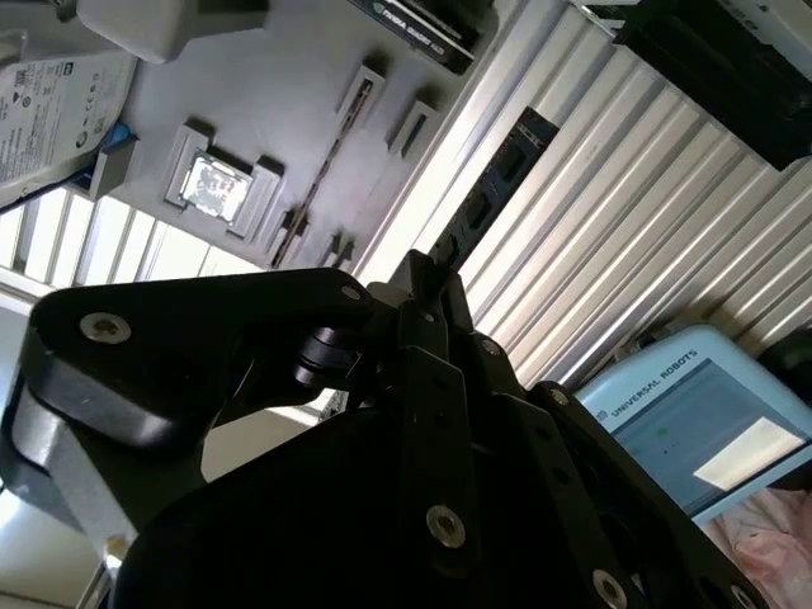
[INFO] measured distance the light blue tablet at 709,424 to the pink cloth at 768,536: 46.8 cm
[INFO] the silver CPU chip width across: 3.6 cm
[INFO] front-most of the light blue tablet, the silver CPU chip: The silver CPU chip
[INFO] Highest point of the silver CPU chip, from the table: 1.5 cm
